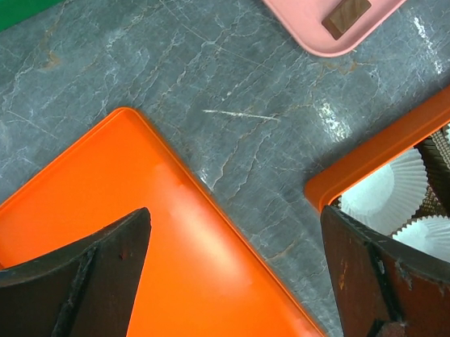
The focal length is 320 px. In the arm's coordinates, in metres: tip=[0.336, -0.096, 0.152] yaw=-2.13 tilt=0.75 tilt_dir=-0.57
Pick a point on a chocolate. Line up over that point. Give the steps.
Chocolate: pixel (342, 17)
Spot straight below the gripper: (235, 175)
Gap right in the picture ~ 0.088 m
Gap up in the picture ~ 0.131 m
Picture right, in the arm's axes = (cos(yaw), sin(yaw)) = (cos(-2.13), sin(-2.13)) = (-0.531, -0.848)
Picture up, in the arm's axes = (-sin(yaw), cos(yaw)) = (0.848, -0.531)
Move = gap right * picture right + gap up * picture up = 0.088 * (-0.531, -0.848) + 0.131 * (0.848, -0.531) = (0.064, -0.144) m
New position = tip + move = (0.336, -0.096) + (0.064, -0.144) = (0.400, -0.240) m
Length of the move = sqrt(0.064**2 + (-0.144)**2) = 0.158 m
Lined up before the move (within 0.02 m)? 0.158 >= 0.02, so no
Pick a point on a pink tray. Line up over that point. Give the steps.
Pink tray: pixel (300, 6)
Spot straight below the gripper: (235, 175)
Gap right in the picture ~ 0.055 m
Gap up in the picture ~ 0.143 m
Picture right, in the arm's axes = (cos(yaw), sin(yaw)) = (cos(-2.13), sin(-2.13)) = (-0.531, -0.848)
Picture up, in the arm's axes = (-sin(yaw), cos(yaw)) = (0.848, -0.531)
Move = gap right * picture right + gap up * picture up = 0.055 * (-0.531, -0.848) + 0.143 * (0.848, -0.531) = (0.092, -0.123) m
New position = tip + move = (0.336, -0.096) + (0.092, -0.123) = (0.428, -0.219) m
Length of the move = sqrt(0.092**2 + (-0.123)**2) = 0.154 m
Lined up before the move (within 0.02 m)? 0.154 >= 0.02, so no
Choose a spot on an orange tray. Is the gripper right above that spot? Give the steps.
Orange tray: pixel (212, 307)
Spot straight below the gripper: (235, 175)
Gap right in the picture ~ -0.025 m
Gap up in the picture ~ -0.131 m
Picture right, in the arm's axes = (cos(yaw), sin(yaw)) = (cos(-2.13), sin(-2.13)) = (-0.531, -0.848)
Picture up, in the arm's axes = (-sin(yaw), cos(yaw)) = (0.848, -0.531)
Move = gap right * picture right + gap up * picture up = -0.025 * (-0.531, -0.848) + (-0.131) * (0.848, -0.531) = (-0.098, 0.091) m
New position = tip + move = (0.336, -0.096) + (-0.098, 0.091) = (0.238, -0.005) m
Length of the move = sqrt((-0.098)**2 + 0.091**2) = 0.134 m
Lined up (within 0.02 m)? 0.134 >= 0.02, so no
